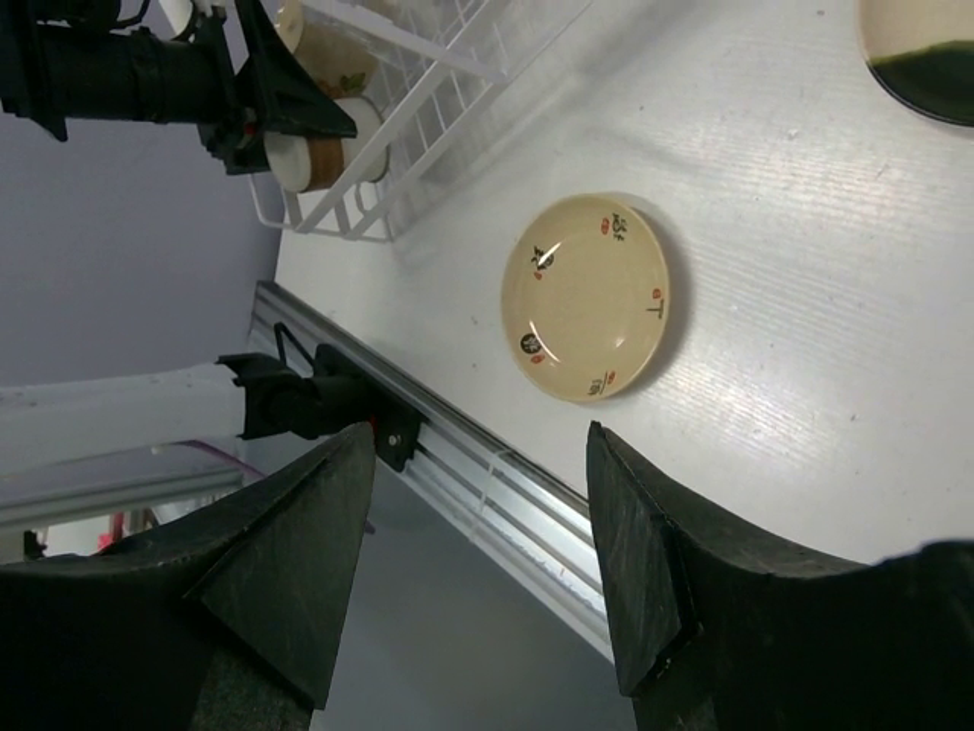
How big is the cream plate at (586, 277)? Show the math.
Actual size ≈ 15.1 cm
Opposite edges: (585, 195), (585, 401)
Size in the image = 401 − 195 = 206 px
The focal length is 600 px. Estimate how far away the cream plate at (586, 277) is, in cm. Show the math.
Distance = focal length × actual size / size in the image = 600 × 15.1 / 206 = 44.0 cm
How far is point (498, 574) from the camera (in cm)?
52.5
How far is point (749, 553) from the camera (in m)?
0.070
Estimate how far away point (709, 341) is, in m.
0.388
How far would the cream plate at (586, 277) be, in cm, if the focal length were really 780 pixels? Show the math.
Distance = focal length × actual size / size in the image = 780 × 15.1 / 206 = 57.2 cm
